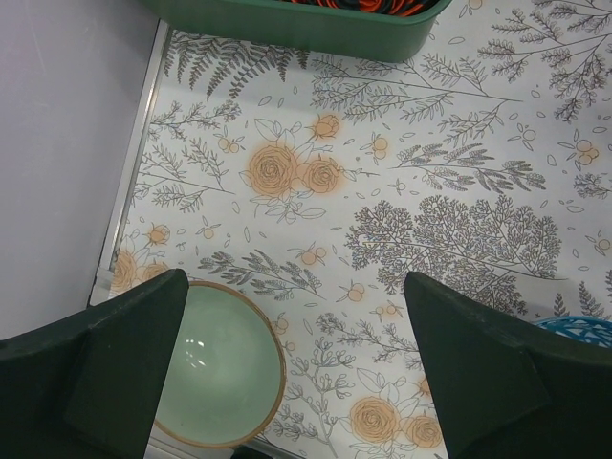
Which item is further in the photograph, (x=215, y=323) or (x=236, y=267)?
(x=236, y=267)

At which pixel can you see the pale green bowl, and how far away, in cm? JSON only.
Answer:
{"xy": [216, 369], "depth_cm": 29.7}

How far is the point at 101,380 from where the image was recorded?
8.7 centimetres

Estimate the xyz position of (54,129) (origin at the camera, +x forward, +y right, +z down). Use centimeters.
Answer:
(29.5, -19.4, -8.2)

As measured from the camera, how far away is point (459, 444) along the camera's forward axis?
0.101 m

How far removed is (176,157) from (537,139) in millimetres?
287

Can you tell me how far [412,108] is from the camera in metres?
0.286

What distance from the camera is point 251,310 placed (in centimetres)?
25.5

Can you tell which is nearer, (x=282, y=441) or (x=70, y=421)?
(x=70, y=421)

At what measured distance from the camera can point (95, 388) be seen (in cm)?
8.4

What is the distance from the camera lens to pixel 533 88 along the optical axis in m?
0.269

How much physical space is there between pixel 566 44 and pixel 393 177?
5.93 inches

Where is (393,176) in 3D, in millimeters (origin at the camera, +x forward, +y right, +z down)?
(292, 74, -44)

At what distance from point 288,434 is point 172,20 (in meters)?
0.352

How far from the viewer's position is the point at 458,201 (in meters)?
0.284

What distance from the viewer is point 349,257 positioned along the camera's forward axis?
0.302 m

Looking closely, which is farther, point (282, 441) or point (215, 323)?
point (282, 441)

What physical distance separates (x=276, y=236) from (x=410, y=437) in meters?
0.196
